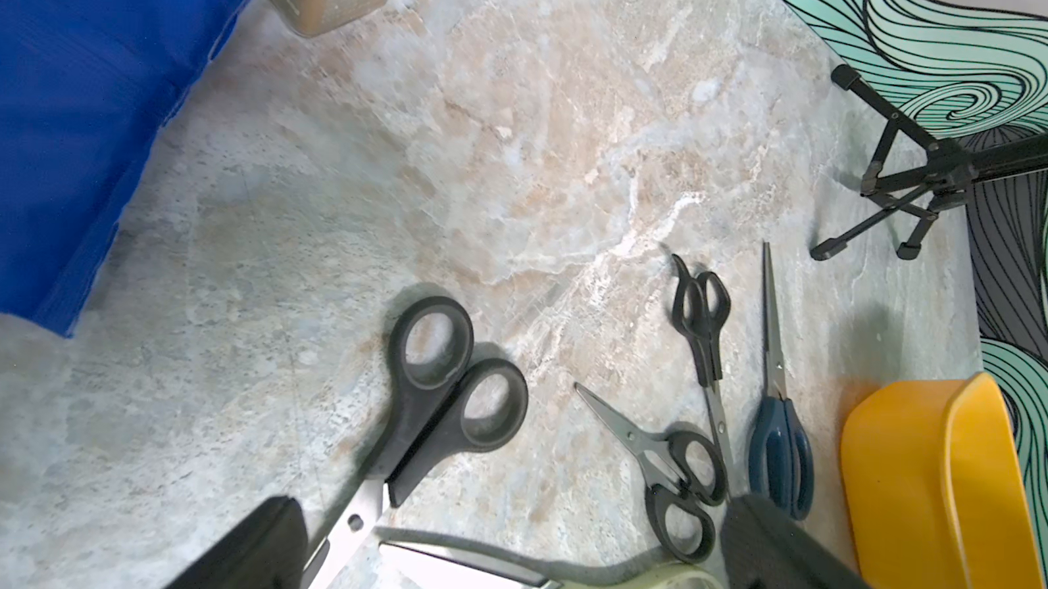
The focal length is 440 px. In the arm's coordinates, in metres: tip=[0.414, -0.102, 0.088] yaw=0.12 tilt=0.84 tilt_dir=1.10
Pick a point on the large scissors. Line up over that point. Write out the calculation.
Large scissors: pixel (432, 430)
Going straight down, the gripper lands at: (405, 458)
Gap right in the picture ≈ 0.009 m
Gap up in the picture ≈ 0.008 m
Picture right, in the arm's axes = (cos(yaw), sin(yaw)) = (cos(0.12), sin(0.12)) = (0.993, 0.120)
Picture up, in the arm's axes = (-sin(yaw), cos(yaw)) = (-0.120, 0.993)
Move = gap right * picture right + gap up * picture up = 0.009 * (0.993, 0.120) + 0.008 * (-0.120, 0.993) = (0.008, 0.009) m
Goal = tip + move = (0.414, -0.102) + (0.008, 0.009) = (0.422, -0.093) m
Length of the move = sqrt(0.008^2 + 0.009^2) = 0.012 m
Lined up already (within 0.02 m)? 0.012 < 0.02, so yes
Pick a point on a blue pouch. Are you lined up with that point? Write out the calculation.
Blue pouch: pixel (64, 6)
Going straight down, the gripper lands at: (405, 458)
Gap right in the picture ≈ -0.099 m
Gap up in the picture ≈ 0.113 m
Picture right, in the arm's axes = (cos(yaw), sin(yaw)) = (cos(0.12), sin(0.12)) = (0.993, 0.120)
Picture up, in the arm's axes = (-sin(yaw), cos(yaw)) = (-0.120, 0.993)
Move = gap right * picture right + gap up * picture up = -0.099 * (0.993, 0.120) + 0.113 * (-0.120, 0.993) = (-0.112, 0.100) m
Goal = tip + move = (0.414, -0.102) + (-0.112, 0.100) = (0.302, -0.002) m
Length of the move = sqrt((-0.112)^2 + 0.100^2) = 0.150 m
Lined up (within 0.02 m)? 0.150 >= 0.02, so no
